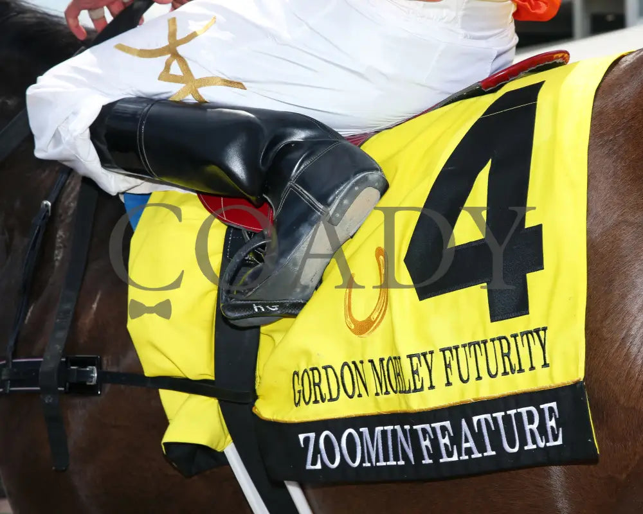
Question: Do you know how wide the jockey's black riding boot at pixel (x=253, y=173) is?
Answer: 0.27 m.

Question: I need the length of the embroidered text zoomin feature at pixel (x=436, y=440).
Answer: 0.30 m.

Question: Next, the distance between the embroidered text zoomin feature at pixel (x=436, y=440) and the yellow saddle cloth at pixel (x=409, y=302).
Answer: 0.17 m.

Question: In this image, is the yellow saddle cloth at pixel (x=409, y=302) narrower than 0.3 m?
Answer: No.

